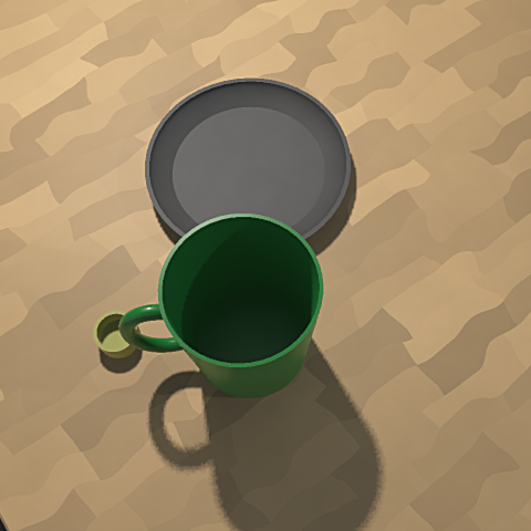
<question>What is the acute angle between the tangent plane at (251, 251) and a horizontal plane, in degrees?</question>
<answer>86</answer>
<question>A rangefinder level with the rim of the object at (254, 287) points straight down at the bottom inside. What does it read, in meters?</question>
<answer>0.102</answer>
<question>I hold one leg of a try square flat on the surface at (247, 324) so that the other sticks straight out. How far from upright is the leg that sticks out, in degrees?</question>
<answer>0</answer>
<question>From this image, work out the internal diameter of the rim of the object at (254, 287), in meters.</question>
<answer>0.091</answer>
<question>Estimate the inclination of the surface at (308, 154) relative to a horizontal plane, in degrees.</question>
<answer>0</answer>
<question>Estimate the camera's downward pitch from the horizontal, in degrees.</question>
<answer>66</answer>
